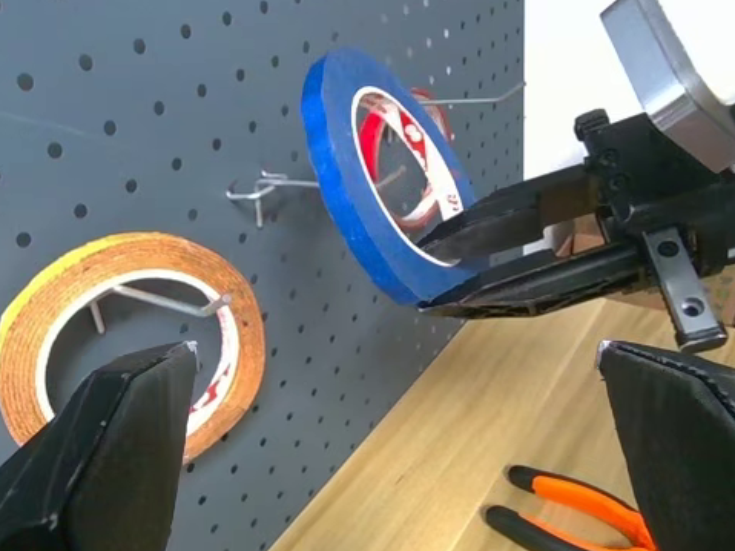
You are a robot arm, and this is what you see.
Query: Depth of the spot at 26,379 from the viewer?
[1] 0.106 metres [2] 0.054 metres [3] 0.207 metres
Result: 3
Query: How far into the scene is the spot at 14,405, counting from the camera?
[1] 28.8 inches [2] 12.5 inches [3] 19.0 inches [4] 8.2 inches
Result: 4
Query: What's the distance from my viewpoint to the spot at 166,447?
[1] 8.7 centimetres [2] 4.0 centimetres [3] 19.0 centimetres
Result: 1
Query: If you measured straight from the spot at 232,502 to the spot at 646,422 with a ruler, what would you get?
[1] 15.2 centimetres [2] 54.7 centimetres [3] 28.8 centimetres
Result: 3
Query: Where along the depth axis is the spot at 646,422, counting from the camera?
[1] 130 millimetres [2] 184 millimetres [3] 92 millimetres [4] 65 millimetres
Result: 3
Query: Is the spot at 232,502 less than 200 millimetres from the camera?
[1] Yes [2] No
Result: 2
